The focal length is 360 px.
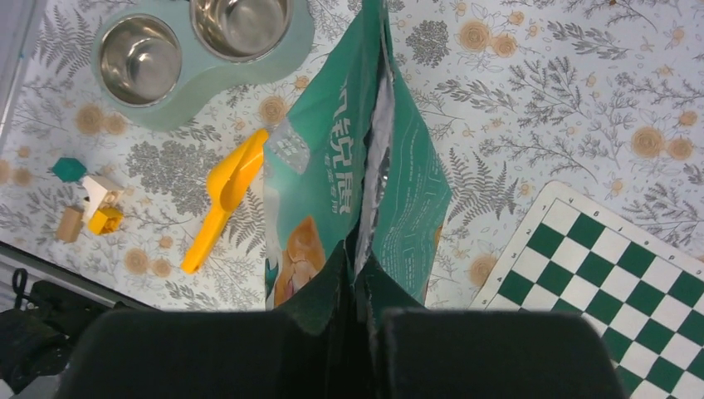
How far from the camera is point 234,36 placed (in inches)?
19.05

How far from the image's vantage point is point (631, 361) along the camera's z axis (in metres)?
0.473

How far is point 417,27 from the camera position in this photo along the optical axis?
47.9cm

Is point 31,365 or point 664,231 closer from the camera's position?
point 31,365

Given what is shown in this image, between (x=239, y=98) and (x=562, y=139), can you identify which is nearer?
(x=562, y=139)

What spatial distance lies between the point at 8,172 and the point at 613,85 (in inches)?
34.50

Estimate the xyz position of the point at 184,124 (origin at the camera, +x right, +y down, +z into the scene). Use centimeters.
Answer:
(-24.6, -11.4, 51.4)

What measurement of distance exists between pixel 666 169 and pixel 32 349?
807 millimetres

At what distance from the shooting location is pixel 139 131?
0.521 meters

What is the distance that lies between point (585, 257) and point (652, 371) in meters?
0.175

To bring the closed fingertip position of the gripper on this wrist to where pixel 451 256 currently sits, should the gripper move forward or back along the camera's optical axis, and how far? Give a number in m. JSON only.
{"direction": "forward", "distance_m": 0.341}

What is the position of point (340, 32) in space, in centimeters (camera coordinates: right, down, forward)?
(-2.0, -23.4, 48.8)

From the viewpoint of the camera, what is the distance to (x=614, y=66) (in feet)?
1.508

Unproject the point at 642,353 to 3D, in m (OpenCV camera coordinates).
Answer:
(0.382, 0.199, 0.471)

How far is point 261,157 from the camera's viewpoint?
48.2cm

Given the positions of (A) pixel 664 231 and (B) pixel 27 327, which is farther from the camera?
(A) pixel 664 231

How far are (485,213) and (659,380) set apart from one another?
1.042 ft

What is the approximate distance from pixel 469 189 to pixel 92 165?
549 millimetres

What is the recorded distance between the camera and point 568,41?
1.520ft

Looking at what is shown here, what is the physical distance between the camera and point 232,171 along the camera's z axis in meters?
0.452

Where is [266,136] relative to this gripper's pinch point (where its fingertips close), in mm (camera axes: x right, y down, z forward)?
(-115, -106, 321)

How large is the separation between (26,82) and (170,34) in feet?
0.889

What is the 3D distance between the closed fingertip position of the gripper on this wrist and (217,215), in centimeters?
38.0

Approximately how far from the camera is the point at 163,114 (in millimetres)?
476

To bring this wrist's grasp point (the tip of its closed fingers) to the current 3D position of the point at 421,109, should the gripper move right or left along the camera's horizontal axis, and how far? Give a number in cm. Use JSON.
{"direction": "right", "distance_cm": 9.0}
